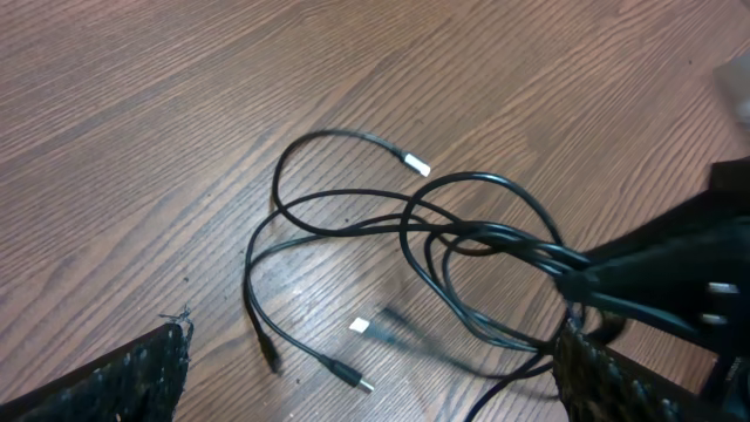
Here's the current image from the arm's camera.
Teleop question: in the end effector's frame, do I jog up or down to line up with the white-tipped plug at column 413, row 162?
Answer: Down.
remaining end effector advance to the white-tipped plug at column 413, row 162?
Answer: 30 cm.
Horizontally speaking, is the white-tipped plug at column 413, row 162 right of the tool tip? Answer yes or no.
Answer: Yes.
